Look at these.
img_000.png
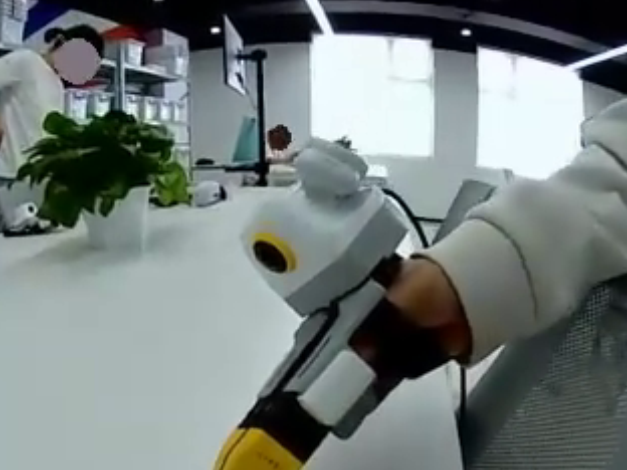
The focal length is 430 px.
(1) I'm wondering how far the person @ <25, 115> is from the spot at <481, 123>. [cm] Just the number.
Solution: 516.5
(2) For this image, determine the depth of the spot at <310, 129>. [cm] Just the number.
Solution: 566.5
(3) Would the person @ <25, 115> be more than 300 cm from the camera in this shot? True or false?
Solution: false
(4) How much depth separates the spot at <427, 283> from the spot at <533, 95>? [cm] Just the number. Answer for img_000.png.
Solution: 476.7
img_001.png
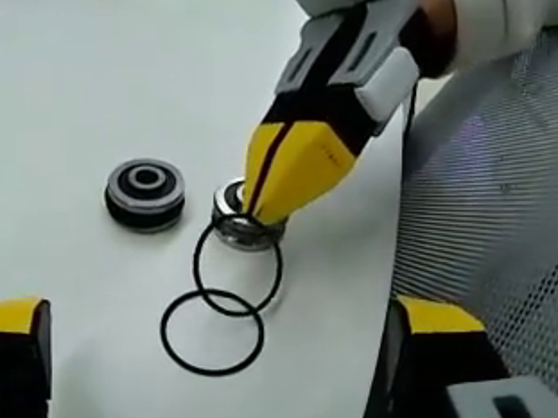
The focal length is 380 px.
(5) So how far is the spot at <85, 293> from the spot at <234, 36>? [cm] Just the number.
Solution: 42.1
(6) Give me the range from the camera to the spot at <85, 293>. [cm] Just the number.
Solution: 15.5
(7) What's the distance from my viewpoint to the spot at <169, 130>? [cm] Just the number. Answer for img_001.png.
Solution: 26.9
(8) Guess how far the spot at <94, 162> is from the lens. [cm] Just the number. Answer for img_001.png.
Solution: 22.3
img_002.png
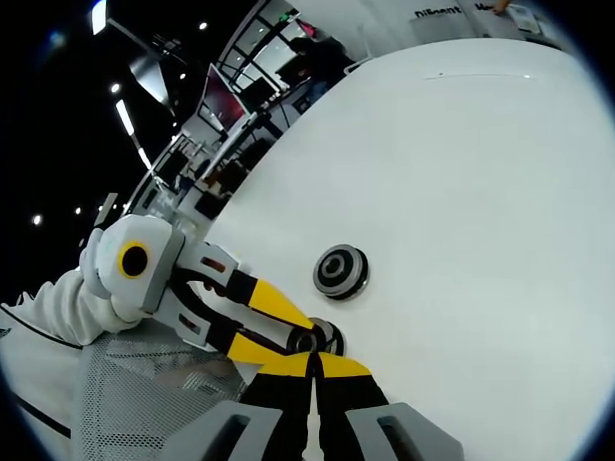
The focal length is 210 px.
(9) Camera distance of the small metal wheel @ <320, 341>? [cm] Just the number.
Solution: 12.6
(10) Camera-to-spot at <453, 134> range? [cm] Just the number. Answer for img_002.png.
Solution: 17.8
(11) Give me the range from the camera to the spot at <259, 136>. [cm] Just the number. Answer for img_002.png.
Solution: 221.2
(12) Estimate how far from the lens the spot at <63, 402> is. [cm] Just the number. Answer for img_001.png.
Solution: 11.6
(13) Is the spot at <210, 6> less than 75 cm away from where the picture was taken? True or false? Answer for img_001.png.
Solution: true
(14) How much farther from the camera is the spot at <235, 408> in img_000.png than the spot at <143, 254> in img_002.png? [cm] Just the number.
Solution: 19.5
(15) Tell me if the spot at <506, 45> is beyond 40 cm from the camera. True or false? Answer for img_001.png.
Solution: false
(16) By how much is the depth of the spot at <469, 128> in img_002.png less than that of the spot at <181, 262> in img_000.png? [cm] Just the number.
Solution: 55.7
